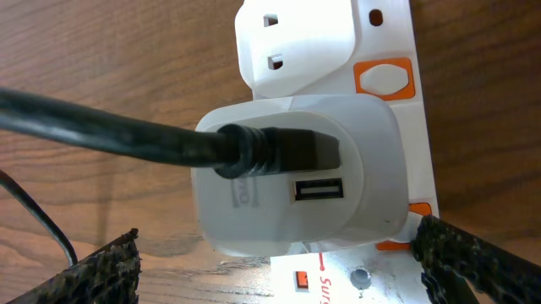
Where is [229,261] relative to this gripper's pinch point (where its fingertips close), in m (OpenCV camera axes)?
(-0.021, 0.026, 0.056)

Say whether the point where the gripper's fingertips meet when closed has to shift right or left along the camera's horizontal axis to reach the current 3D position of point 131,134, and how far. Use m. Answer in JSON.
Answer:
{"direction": "left", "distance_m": 0.016}

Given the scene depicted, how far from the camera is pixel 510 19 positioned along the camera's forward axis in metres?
0.107

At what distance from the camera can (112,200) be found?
183 mm

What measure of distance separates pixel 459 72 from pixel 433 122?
23mm

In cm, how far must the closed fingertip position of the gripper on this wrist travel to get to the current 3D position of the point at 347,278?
3.5

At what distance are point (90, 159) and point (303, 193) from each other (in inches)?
6.91

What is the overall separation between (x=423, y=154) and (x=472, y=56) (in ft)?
0.163

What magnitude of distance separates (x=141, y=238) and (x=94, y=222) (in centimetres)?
4.3

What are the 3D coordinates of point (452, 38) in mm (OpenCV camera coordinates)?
(77, -47, 114)

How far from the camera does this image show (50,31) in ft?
0.679

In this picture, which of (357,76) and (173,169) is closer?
(357,76)

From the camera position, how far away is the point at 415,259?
90mm

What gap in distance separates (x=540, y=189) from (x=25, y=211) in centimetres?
31.8

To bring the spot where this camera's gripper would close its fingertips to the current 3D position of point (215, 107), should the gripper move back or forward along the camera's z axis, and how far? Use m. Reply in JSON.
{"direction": "forward", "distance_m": 0.060}

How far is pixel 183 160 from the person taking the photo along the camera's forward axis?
3.7 centimetres

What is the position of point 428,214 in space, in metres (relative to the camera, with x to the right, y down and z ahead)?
(0.055, 0.022, 0.093)

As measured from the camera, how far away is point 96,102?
188 mm

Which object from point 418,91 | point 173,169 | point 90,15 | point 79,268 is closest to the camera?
point 79,268

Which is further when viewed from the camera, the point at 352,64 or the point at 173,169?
the point at 173,169

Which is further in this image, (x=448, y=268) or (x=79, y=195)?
(x=79, y=195)

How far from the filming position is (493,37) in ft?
0.358

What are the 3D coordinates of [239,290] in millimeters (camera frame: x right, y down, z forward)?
(-15, 76, 149)

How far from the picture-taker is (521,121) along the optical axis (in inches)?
4.15

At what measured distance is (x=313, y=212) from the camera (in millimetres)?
75

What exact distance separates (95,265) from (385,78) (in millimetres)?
111

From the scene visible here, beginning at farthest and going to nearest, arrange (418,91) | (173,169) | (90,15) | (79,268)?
(90,15) → (173,169) → (418,91) → (79,268)
